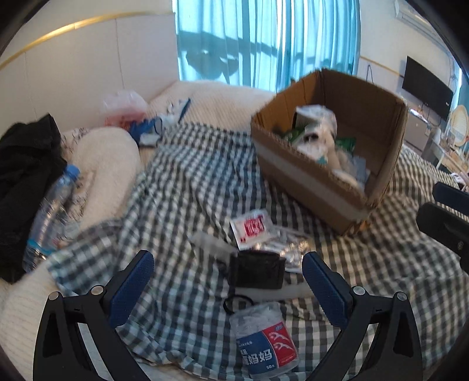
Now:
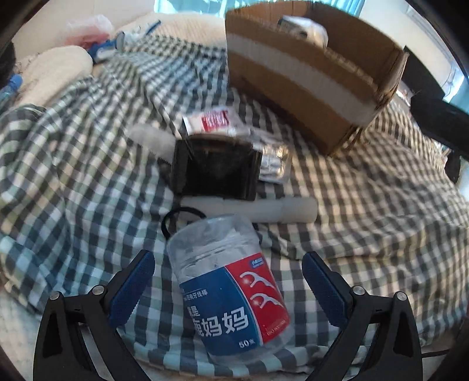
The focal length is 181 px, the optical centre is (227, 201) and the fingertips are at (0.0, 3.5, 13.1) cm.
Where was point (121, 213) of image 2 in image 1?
[195, 296]
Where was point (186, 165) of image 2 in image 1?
[237, 269]
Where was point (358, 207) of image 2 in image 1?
[361, 276]
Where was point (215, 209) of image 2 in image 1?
[257, 294]
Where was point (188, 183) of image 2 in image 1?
[239, 280]
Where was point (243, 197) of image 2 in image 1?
[274, 287]
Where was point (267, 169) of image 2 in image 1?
[291, 264]
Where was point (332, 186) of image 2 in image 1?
[341, 264]
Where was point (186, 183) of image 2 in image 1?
[237, 280]
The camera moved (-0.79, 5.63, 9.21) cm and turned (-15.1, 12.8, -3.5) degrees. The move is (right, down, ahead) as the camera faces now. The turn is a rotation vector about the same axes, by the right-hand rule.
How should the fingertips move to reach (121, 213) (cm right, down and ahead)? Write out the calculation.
In image 1: (195, 296)
Lens distortion: too large to triangulate
Estimated depth ≈ 14.3 cm
Right of the camera ≈ -9.5 cm
Down from the camera ≈ 1.1 cm
Offset = (right, down, depth) - fingertips = (-9.5, 1.1, 14.3) - (0.0, 3.5, 13.1) = (-9.5, -2.4, 1.2) cm
If I closed now, would that point be between the fingertips? no
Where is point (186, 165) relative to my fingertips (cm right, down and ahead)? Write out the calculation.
In image 1: (237, 269)
Lens distortion: too large to triangulate
Estimated depth ≈ 13.8 cm
Right of the camera = (x - centre x) * depth / focal length = (186 - 227) * 13.8 / 181 = -3.1 cm
Down from the camera = (y - centre y) * depth / focal length = (165 - 201) * 13.8 / 181 = -2.7 cm
Offset = (right, down, depth) - fingertips = (-3.1, -2.7, 13.8) - (0.0, 3.5, 13.1) = (-3.1, -6.2, 0.7) cm
If I closed now, would that point be between the fingertips? no
